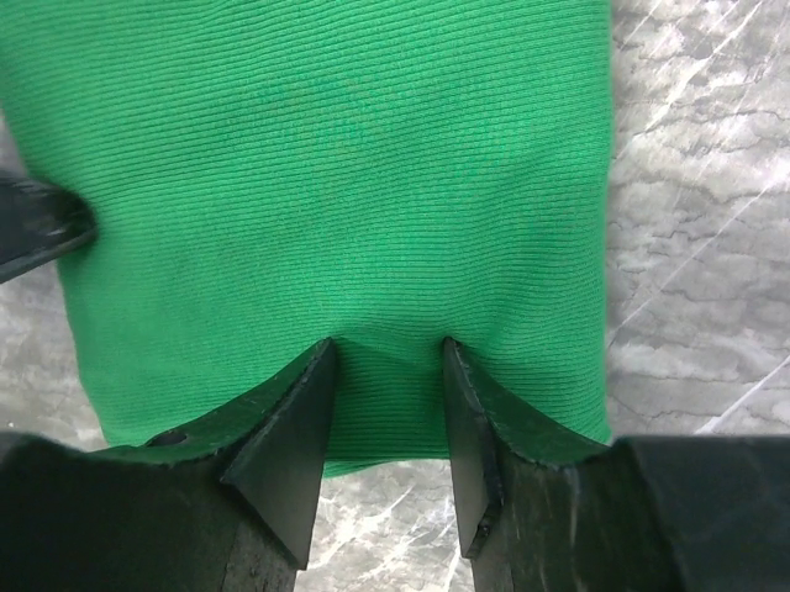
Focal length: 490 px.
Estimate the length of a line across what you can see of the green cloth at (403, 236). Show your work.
Physical size ≈ 14.9 cm
Edge pixels: (100, 236), (602, 236)
Size in pixels = 602 − 100 = 502 px
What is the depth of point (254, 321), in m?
0.150
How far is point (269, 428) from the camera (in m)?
0.083
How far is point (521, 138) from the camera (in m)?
0.122
